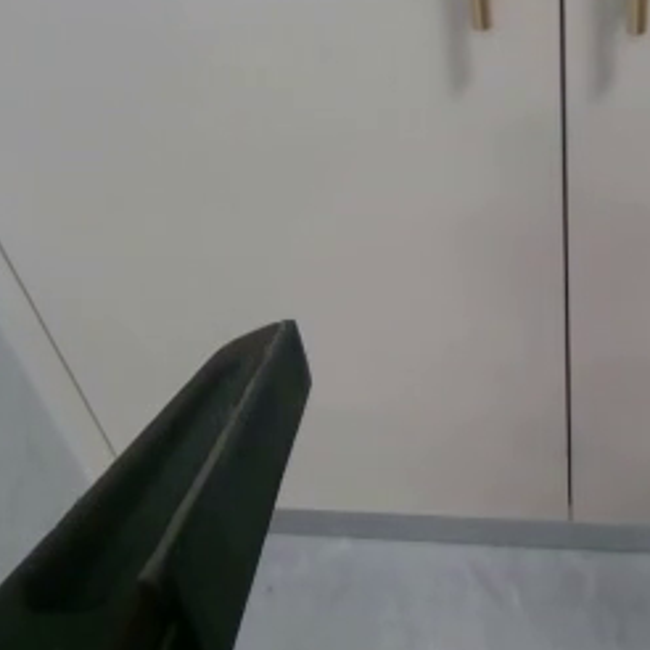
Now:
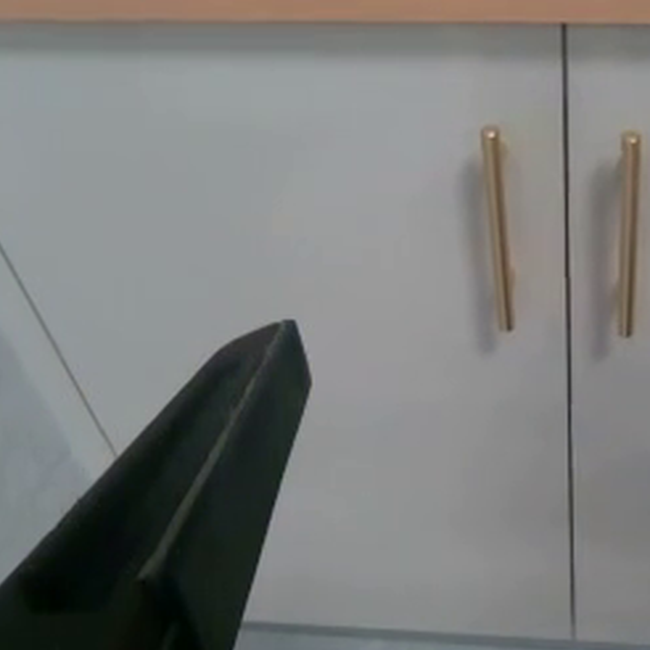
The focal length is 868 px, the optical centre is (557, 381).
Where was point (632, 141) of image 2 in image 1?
out of view
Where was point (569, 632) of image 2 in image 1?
[565, 514]
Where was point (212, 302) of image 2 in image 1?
[111, 18]
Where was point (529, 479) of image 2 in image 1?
[516, 287]
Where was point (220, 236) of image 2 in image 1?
out of view
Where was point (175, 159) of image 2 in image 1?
out of view
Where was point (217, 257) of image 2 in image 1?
out of view
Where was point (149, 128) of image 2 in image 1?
out of view
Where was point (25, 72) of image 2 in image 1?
out of view
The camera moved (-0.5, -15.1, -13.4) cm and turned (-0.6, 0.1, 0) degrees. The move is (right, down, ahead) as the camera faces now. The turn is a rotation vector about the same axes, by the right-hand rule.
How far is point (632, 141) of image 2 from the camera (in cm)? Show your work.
In image 1: out of view, so can't triangulate
Estimated depth ~ 46.9 cm
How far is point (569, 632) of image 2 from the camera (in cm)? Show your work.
In image 1: (565, 514)
Lens distortion: small
Corrected for the turn = (565, 514) rotated by (0.6, -0.1, 0) degrees = (563, 505)
Disparity in y = 505 - 632 = -127 px
Pixels from centre = 505 - 381 = 124 px
Depth = (focal length * move down - pixels from centre * move ahead) / disparity = (868 * (-15.1) - 124 * (-13.4)) / (-127) = (-13106.8 - (-1661.6)) / (-127) = -11445.2 / (-127) = 90.1 cm
